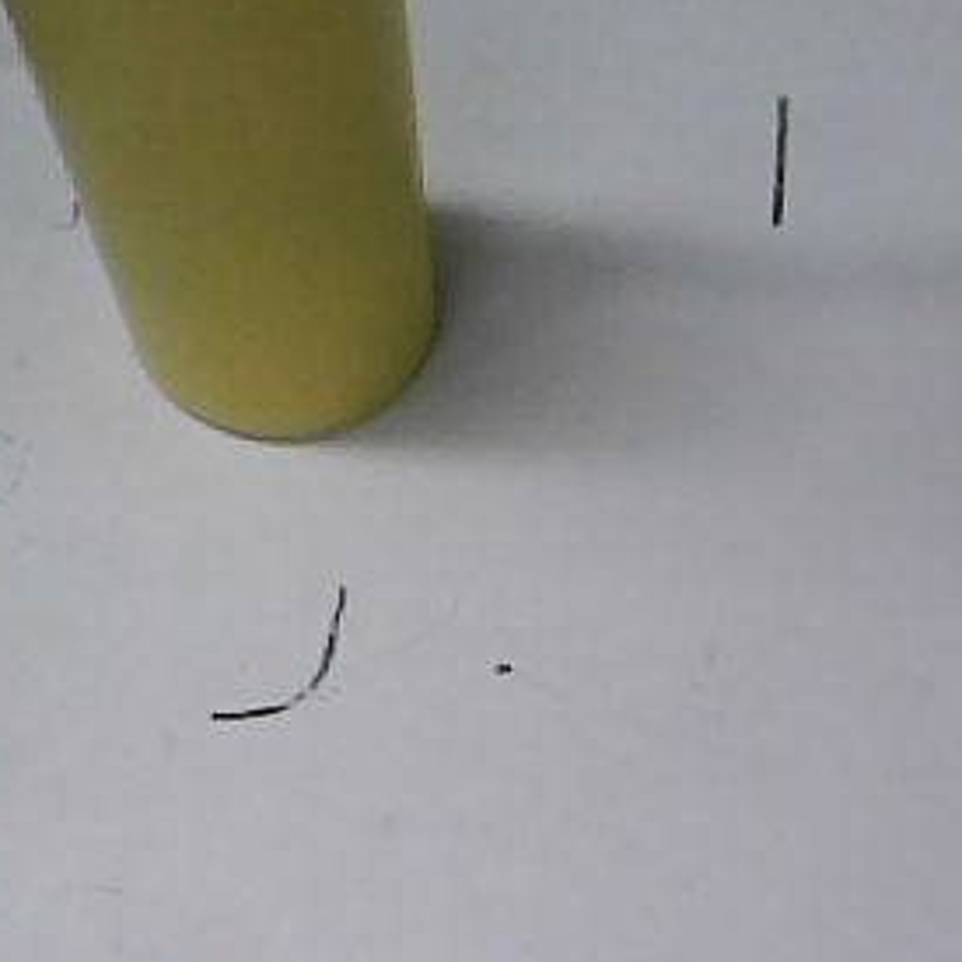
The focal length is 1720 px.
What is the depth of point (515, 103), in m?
0.409
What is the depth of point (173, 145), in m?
0.282
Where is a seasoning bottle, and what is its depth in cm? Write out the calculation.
Pixel: (239, 117)
Endpoints: (56, 135), (414, 95)
Size in the image = sqrt((414 - 56)^2 + (135 - 95)^2) = 360 px
Physical size: about 6.0 cm
Distance from the camera = focal length * physical size / size in the image = 1720 * 6.0 / 360 = 28.7 cm
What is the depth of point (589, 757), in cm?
33.9
